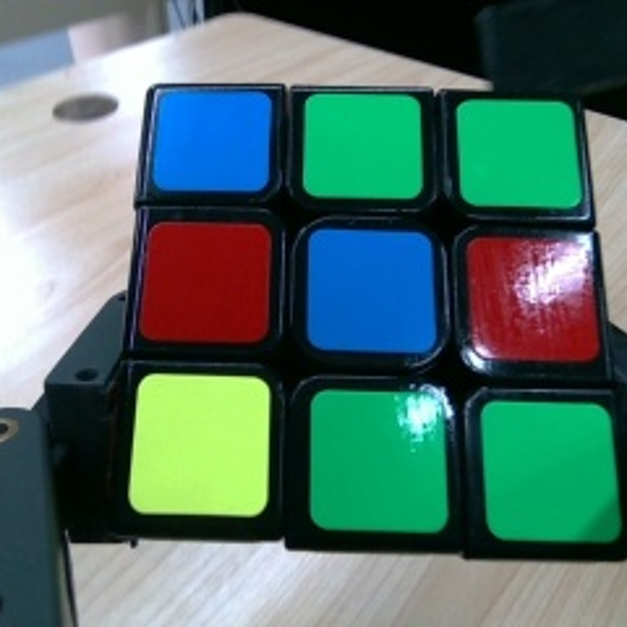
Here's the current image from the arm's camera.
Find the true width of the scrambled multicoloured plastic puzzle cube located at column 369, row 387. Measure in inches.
I'd say 2.5 in.

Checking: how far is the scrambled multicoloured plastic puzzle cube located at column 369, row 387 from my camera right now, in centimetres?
Estimated at 7.0 cm.

